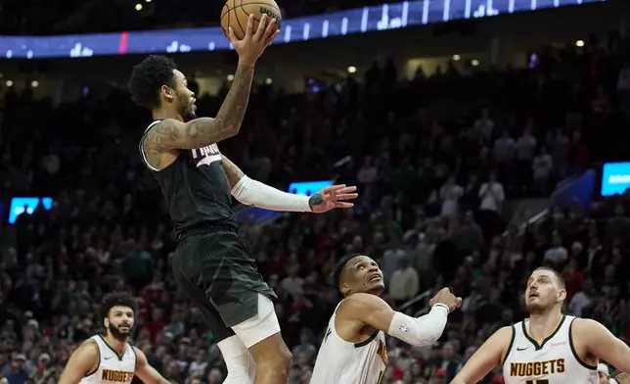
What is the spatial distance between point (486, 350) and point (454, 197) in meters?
8.77

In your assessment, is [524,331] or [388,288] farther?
[388,288]

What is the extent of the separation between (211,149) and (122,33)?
19112 millimetres

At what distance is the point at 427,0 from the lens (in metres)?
18.8

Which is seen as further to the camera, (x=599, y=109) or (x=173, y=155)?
(x=599, y=109)

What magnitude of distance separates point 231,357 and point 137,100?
1.29 m

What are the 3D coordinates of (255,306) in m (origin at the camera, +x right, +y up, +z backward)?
(-0.26, -0.51, -4.68)

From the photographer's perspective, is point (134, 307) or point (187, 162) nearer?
point (187, 162)

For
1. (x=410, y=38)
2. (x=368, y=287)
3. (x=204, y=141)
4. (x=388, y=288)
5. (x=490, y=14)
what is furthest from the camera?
(x=410, y=38)

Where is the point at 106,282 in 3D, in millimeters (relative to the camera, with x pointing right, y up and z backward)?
(-3225, -1397, -16188)

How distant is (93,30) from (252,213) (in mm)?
7955

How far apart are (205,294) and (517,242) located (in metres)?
8.43

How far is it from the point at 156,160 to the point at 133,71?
0.49m

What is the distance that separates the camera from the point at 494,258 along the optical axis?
12.7 metres

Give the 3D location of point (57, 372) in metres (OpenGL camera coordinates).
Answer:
(-3.12, -2.19, -12.70)

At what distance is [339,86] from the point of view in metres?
21.4

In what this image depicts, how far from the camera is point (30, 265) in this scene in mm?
17062

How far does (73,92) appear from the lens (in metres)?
25.4

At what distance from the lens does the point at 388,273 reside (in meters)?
13.4

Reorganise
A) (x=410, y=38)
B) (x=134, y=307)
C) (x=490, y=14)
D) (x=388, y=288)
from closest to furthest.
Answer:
(x=134, y=307) < (x=388, y=288) < (x=490, y=14) < (x=410, y=38)

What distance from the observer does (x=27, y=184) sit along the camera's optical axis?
818 inches

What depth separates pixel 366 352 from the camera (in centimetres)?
559

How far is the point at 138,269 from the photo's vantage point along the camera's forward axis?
15984 millimetres
